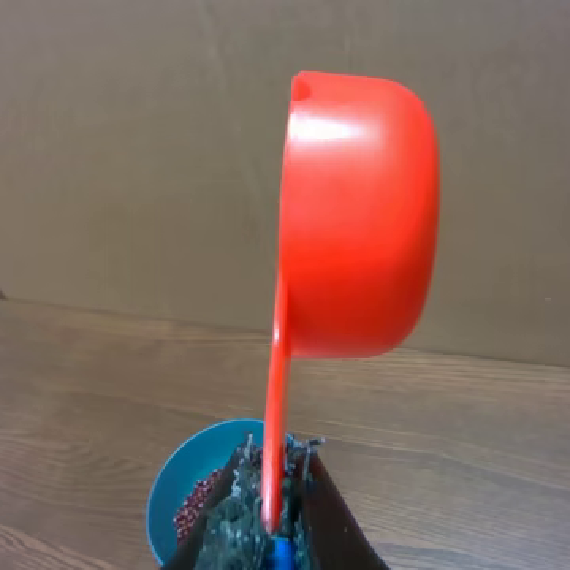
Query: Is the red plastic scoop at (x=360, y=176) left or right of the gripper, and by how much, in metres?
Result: Around 0.013 metres right.
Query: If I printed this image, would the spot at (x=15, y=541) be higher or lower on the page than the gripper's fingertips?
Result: The spot at (x=15, y=541) is lower in the image.
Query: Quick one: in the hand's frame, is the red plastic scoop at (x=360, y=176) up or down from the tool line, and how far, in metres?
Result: It's 0.050 metres up in the gripper's frame.
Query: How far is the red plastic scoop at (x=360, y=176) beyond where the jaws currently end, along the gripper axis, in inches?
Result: 0.8 inches or so.
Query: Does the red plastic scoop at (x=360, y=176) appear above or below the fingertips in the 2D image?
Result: The red plastic scoop at (x=360, y=176) appears above the fingertips in the 2D image.
